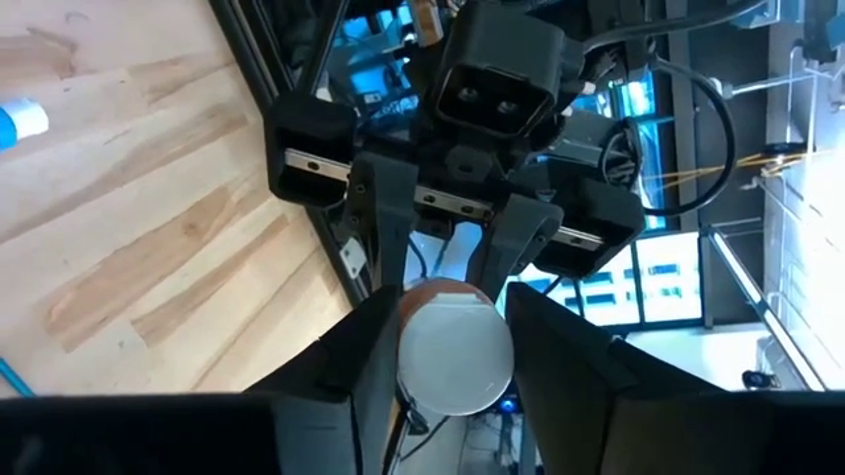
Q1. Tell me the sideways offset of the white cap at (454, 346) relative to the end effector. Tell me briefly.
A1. Probably 0.3 centimetres to the left.

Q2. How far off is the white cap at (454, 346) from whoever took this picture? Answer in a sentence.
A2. That's 9.3 centimetres.

